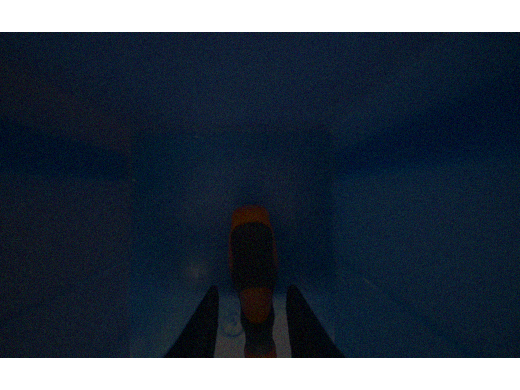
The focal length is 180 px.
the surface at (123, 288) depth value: 11cm.
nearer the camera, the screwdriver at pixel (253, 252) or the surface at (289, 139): The screwdriver at pixel (253, 252).
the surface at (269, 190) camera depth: 11cm.
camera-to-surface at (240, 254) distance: 9cm.
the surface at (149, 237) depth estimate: 11cm.
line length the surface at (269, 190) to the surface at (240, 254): 4cm.
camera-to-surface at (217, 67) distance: 6cm.
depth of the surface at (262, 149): 11cm.
